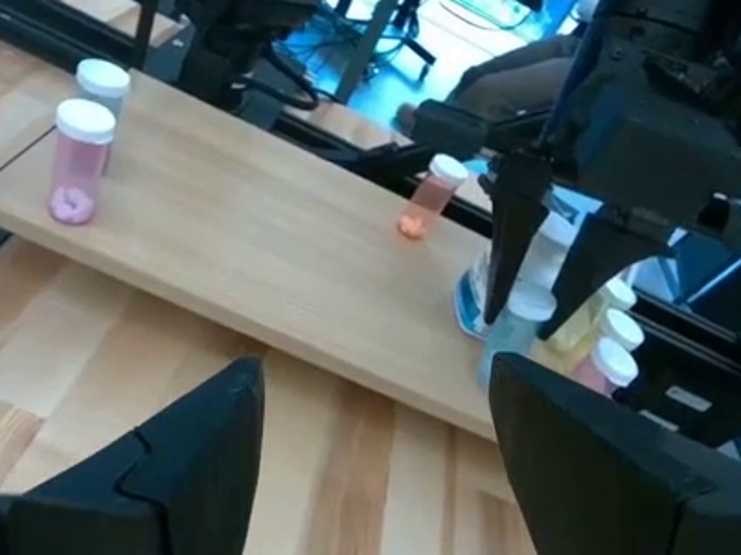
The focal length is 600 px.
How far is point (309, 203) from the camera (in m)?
0.415
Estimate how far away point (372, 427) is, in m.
0.358
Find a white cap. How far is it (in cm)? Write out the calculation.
Pixel: (85, 122)
Edges: (58, 117), (114, 125)
Apparent size = √((114 − 58)² + (125 − 117)²) = 57 px
Actual size ≈ 2.5 cm
Distance = focal length × actual size ÷ apparent size = 600 × 2.5 ÷ 57 = 26.3 cm
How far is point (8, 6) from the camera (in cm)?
50.2
